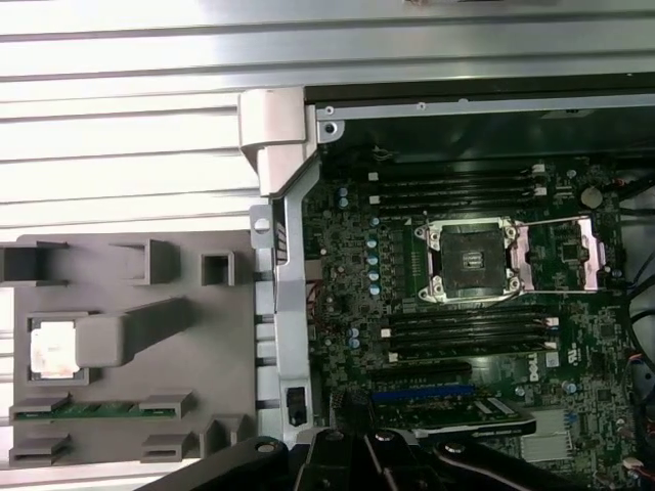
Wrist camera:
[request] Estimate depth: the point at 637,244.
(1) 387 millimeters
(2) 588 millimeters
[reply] (1) 387 millimeters
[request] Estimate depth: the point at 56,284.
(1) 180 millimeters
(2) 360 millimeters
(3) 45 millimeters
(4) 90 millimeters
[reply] (2) 360 millimeters
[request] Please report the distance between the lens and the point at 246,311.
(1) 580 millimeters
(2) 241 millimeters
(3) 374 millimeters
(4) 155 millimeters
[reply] (3) 374 millimeters
